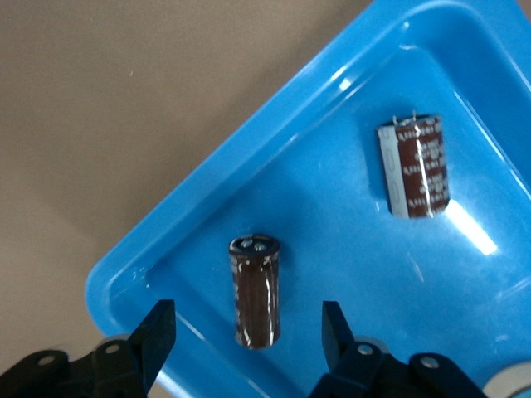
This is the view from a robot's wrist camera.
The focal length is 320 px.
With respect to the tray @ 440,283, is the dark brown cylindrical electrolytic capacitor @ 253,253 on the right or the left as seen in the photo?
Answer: Left
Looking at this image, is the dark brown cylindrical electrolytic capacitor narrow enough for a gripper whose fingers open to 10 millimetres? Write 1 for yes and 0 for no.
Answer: 0
